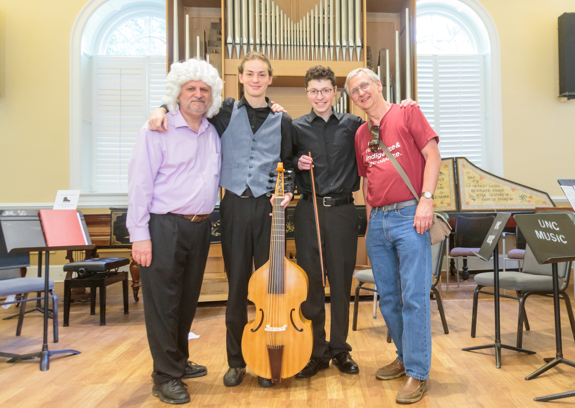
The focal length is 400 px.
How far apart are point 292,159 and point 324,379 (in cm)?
119

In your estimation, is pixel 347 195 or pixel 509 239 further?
pixel 509 239

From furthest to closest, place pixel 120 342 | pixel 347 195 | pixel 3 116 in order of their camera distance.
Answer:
pixel 3 116 > pixel 120 342 > pixel 347 195

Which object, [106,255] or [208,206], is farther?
[106,255]

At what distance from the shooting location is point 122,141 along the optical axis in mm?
5449

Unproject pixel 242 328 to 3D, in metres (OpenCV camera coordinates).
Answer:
(-0.23, 0.64, 2.05)

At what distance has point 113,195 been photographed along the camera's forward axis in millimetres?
5062

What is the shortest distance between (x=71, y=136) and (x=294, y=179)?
416 centimetres

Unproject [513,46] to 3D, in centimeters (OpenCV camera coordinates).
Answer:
(303, -211, 532)

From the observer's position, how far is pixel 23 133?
5.02m

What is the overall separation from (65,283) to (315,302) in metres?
2.40

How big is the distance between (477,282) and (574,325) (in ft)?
2.01

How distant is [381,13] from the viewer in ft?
15.8

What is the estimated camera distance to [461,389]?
6.46 feet

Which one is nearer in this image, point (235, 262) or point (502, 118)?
point (235, 262)

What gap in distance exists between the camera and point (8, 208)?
495 centimetres

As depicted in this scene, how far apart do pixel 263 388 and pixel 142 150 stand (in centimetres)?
131

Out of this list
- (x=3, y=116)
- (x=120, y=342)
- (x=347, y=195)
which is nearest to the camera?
(x=347, y=195)

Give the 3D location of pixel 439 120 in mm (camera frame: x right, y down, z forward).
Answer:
(2158, -1184, 5641)

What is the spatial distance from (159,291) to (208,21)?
3784mm

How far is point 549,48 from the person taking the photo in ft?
17.4

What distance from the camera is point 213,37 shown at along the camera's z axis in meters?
4.43

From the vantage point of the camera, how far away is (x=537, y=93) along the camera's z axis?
5.29 meters
